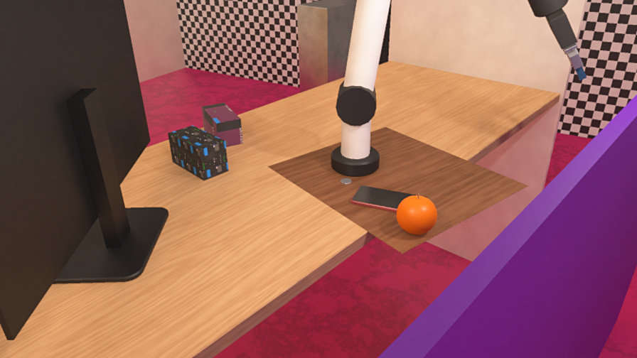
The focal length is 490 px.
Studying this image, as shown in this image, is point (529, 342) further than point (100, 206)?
No

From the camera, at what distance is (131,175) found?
3.680ft

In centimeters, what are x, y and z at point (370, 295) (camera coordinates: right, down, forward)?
(20.1, 44.7, 189.0)

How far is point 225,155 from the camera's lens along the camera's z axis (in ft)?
3.639

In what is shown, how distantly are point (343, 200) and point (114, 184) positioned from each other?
43.4 centimetres

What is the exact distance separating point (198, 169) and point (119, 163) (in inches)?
7.75

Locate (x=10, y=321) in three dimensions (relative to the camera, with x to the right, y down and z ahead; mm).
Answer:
(-366, 169, 583)

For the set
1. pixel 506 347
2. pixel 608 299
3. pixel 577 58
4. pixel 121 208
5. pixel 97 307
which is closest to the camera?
pixel 506 347

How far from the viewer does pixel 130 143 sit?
0.988m

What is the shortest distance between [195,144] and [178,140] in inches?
2.23

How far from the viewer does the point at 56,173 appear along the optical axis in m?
0.697

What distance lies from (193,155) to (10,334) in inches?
22.12

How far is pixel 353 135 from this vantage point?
42.15 inches

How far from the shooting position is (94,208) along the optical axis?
2.675 ft

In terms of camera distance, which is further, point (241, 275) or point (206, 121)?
point (206, 121)

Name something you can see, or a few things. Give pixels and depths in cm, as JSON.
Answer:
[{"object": "phone", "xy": [379, 198], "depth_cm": 99.5}, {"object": "box", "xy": [222, 123], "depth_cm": 121.9}, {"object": "monitor", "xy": [68, 152], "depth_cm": 73.4}]

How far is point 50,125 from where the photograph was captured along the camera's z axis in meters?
0.683

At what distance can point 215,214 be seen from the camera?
3.168ft
